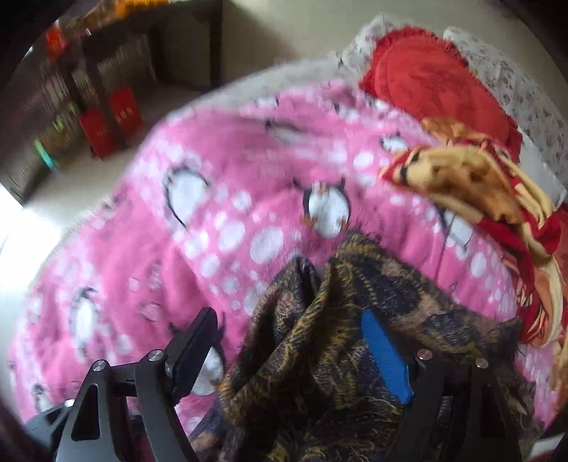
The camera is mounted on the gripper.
**Question:** How far does the surface at <258, 152> lie from the point of view of this shot?
1) 11.8 inches
2) 6.3 inches
**Answer:** 2

**Question:** Is the surface at <273, 310> more in the foreground than the surface at <395, 379>?
1) No
2) Yes
**Answer:** 1

**Question:** Between the surface at <184, 78> and the surface at <321, 334>, what's closest to the camera?
1) the surface at <321, 334>
2) the surface at <184, 78>
**Answer:** 1

